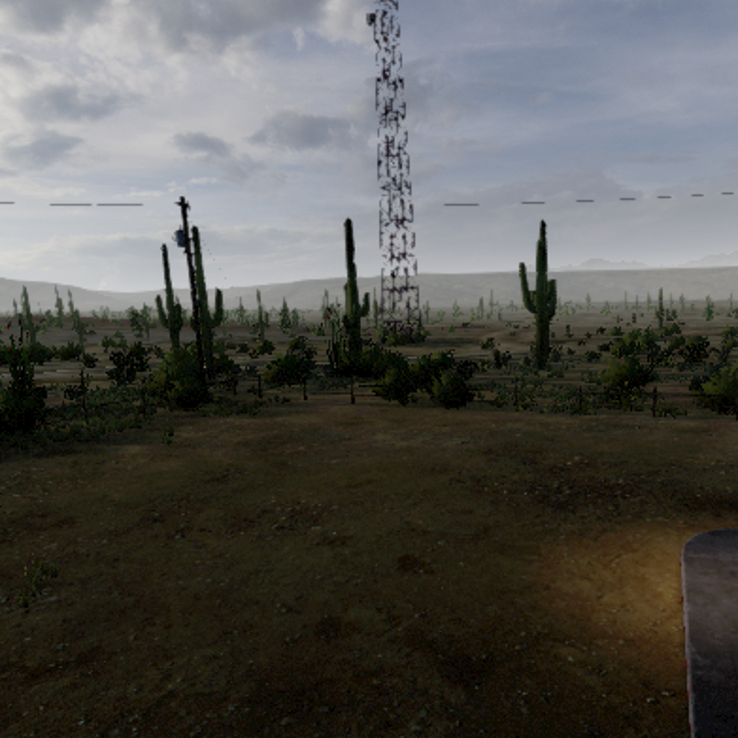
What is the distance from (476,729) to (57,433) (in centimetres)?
1978

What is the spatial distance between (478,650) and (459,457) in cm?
858

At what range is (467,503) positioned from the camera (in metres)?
11.2

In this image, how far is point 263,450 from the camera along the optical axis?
17461 mm

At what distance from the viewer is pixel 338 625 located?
280 inches

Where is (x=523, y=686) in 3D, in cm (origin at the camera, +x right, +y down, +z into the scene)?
(154, 316, 561)

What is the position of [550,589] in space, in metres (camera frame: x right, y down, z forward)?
(2.38, 2.92, 7.51)

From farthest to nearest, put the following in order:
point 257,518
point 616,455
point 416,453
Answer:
point 416,453, point 616,455, point 257,518

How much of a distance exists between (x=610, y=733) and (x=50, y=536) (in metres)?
9.92

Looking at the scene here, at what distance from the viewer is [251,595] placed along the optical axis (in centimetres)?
811

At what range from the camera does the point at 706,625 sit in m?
6.31

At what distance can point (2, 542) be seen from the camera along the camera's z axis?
1094 centimetres

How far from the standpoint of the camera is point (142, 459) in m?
17.1

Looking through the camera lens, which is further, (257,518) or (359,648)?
(257,518)

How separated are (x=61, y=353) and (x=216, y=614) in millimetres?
70268

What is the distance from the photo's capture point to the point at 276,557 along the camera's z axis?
9322 millimetres

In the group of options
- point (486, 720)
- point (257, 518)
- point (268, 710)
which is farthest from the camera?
point (257, 518)

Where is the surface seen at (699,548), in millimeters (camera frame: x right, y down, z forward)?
(4930, 2689, 8381)

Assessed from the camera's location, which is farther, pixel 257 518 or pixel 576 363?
pixel 576 363

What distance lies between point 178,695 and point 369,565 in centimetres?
339

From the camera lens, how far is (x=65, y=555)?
32.7ft

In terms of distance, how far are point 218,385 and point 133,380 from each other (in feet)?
25.6

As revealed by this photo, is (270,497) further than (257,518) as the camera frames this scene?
Yes
